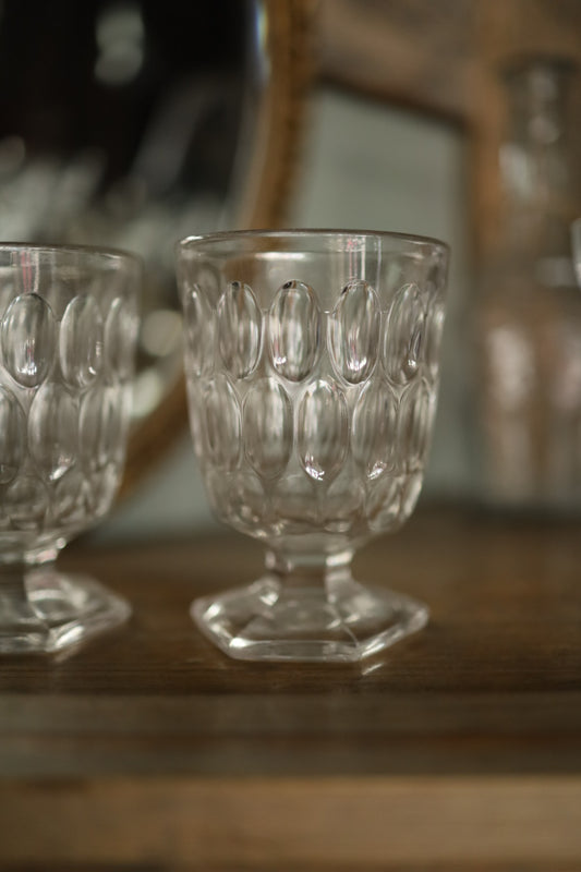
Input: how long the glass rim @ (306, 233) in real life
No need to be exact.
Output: 3 in
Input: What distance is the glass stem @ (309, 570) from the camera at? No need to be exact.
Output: 18 in
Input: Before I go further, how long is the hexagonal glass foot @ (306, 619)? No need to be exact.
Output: 3 in
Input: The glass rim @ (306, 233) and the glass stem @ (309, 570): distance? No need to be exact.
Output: 4 in
